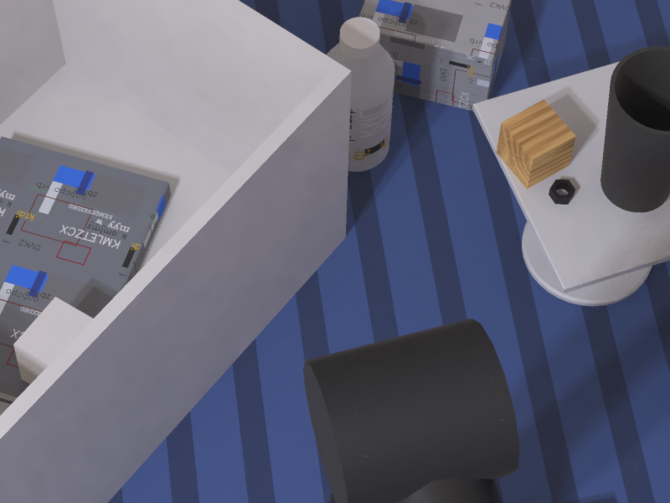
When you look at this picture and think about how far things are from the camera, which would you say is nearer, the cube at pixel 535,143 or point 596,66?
The cube at pixel 535,143

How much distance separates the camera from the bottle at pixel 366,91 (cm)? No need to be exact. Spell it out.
One hundred twenty-five centimetres

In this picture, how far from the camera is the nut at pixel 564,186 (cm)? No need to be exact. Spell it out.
One hundred nineteen centimetres

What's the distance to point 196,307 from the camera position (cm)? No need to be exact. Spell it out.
One hundred twelve centimetres

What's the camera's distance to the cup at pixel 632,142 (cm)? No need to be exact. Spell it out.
One hundred ten centimetres

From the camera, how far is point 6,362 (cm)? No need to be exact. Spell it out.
One hundred twenty-two centimetres

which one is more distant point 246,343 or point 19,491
Point 246,343

